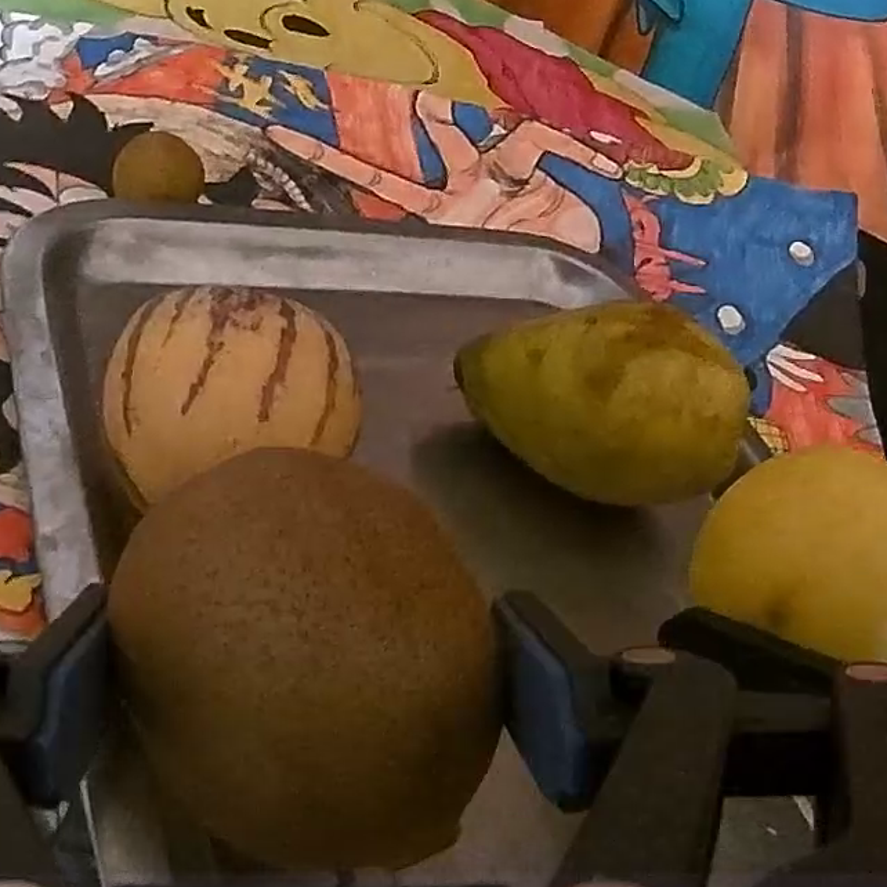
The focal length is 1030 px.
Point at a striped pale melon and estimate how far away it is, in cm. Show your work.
Position in the image: (231, 391)
Endpoints: (101, 419), (347, 346)
Size in the image = sqrt((347 - 101)**2 + (419 - 346)**2) = 257 px
Real size ~ 5.1 cm
Distance = focal length * real size / size in the image = 1030 * 5.1 / 257 = 20.4 cm
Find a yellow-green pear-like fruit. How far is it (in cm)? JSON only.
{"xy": [604, 398], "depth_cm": 23.2}
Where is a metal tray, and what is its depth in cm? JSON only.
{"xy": [51, 398], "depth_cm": 21.5}
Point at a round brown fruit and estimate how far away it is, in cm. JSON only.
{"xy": [300, 654], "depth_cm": 12.1}
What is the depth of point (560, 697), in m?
0.11
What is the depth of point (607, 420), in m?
0.23
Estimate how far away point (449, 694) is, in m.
0.12
